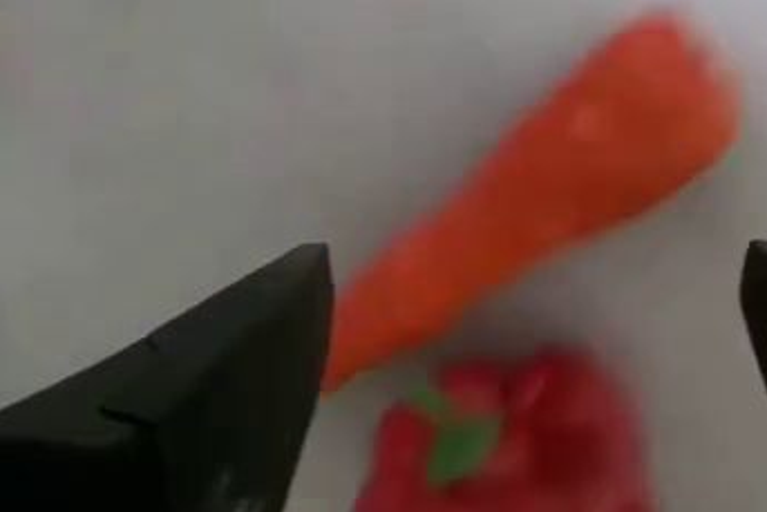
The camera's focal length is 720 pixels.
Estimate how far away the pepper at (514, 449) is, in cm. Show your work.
True size ≈ 6.1 cm
Endpoints: (374, 449), (642, 449)
Size in the image = 642 − 374 = 268 px
Depth = focal length × true size / size in the image = 720 × 6.1 / 268 = 16.4 cm
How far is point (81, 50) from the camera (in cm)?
22.2
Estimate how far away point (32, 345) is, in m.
0.243
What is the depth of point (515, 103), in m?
0.196
